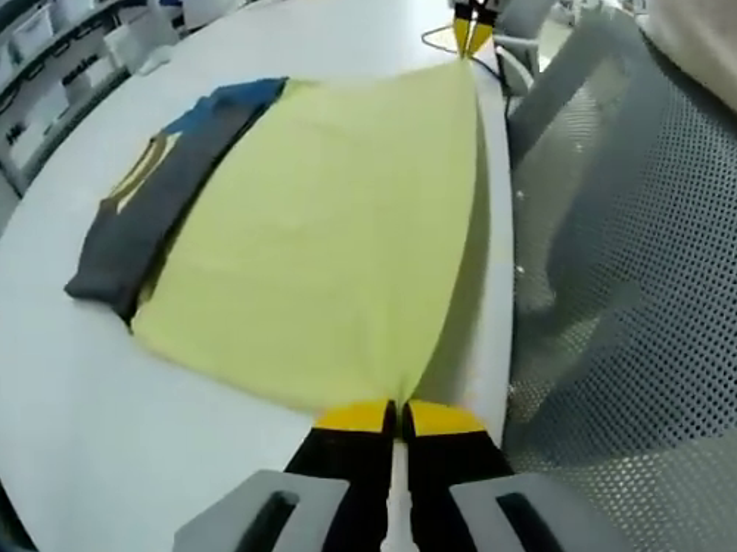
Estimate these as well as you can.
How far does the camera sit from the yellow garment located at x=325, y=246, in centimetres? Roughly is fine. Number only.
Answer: 22
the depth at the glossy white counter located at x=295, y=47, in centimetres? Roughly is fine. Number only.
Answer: 46
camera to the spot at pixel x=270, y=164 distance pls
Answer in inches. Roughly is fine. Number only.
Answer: 11
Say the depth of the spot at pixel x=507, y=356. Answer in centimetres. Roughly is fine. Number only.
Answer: 17
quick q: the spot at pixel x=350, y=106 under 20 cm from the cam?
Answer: no
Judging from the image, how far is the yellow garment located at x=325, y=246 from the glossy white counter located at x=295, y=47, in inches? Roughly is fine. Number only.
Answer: 19
